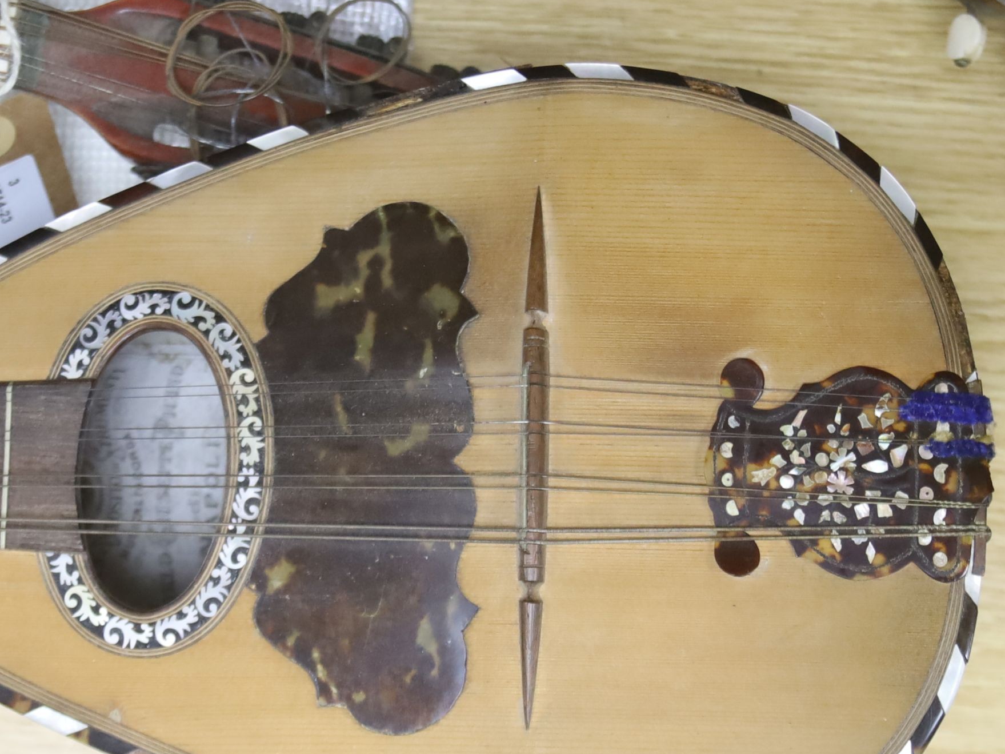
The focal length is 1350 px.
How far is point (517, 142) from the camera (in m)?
0.33
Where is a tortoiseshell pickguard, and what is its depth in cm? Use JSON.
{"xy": [372, 469], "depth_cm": 32.2}
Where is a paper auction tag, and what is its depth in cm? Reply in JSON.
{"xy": [0, 176], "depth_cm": 36.3}
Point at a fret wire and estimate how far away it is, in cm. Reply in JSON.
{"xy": [7, 455], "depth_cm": 33.1}
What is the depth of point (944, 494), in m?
0.32
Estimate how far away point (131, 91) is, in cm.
35.3
